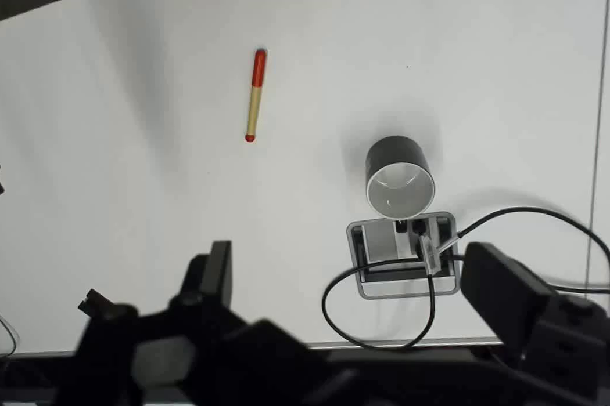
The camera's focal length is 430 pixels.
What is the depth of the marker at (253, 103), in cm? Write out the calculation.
Actual span ≈ 13.5 cm
Endpoints: (249, 142), (261, 48)
Span in the image = √((261 - 249)² + (142 - 48)²) = 95 px
Distance from the camera = focal length · actual span / span in the image = 430 · 13.5 / 95 = 61.1 cm
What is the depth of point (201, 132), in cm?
67.0
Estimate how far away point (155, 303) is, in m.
0.88
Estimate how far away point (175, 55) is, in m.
0.62
